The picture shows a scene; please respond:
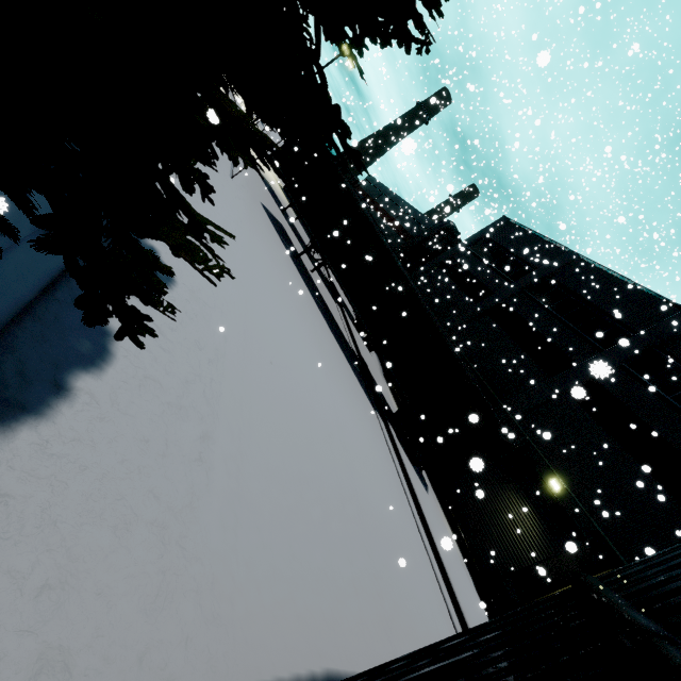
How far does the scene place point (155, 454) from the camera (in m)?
3.27

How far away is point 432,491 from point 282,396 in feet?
45.3

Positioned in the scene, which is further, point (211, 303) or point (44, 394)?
point (211, 303)

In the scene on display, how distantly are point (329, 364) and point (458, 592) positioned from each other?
7545 mm

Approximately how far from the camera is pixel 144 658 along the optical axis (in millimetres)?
2299

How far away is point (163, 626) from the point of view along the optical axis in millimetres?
2504

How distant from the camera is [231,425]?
4.81 m

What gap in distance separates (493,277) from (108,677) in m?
27.9

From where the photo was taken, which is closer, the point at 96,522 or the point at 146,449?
the point at 96,522

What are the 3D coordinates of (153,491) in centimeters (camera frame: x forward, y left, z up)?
(303, 166, -134)

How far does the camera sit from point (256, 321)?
25.7ft

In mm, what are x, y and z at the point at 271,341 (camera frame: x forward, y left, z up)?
(8023, 1617, -13)

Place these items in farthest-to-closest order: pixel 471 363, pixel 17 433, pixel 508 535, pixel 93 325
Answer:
pixel 471 363 → pixel 508 535 → pixel 17 433 → pixel 93 325

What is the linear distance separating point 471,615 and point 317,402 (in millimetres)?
7616

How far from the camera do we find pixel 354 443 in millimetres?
9484

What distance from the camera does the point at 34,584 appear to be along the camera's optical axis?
6.59ft

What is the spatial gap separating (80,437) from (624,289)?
25316 mm

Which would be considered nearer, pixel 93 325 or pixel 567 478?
pixel 93 325

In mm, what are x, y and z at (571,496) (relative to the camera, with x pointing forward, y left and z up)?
(14648, -9956, -6706)

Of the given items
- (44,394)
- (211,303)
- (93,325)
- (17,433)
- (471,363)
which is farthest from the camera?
(471,363)

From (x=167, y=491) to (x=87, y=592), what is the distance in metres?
0.98

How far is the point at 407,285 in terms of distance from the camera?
575 inches

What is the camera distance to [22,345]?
8.84 ft
